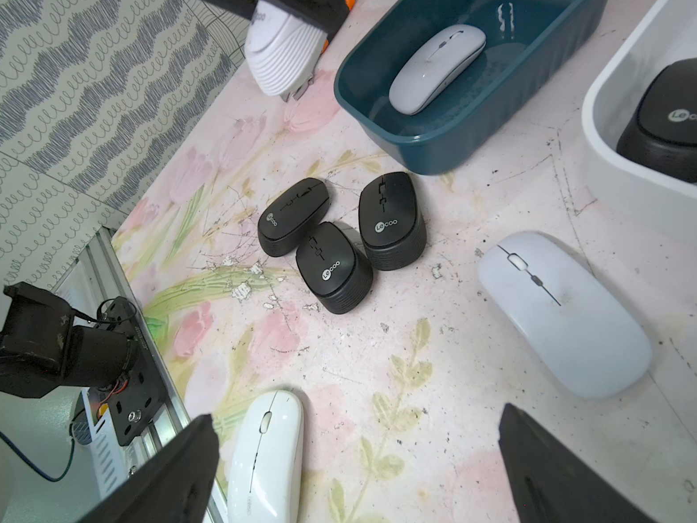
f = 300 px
in the photo, which way should the gripper shift sideways to get out of the way of the neighbour black mouse at [335, 268]?
right
Which vertical direction in image space decreases the gripper's distance from the white Lecoo mouse at [264, 477]?
down
Could you check whether the white Lecoo mouse at [264, 477] is right or left of the gripper in this image?
left
To get the white Lecoo mouse at [264, 477] onto the neighbour black mouse at [335, 268], is the required image direction down or up?
up
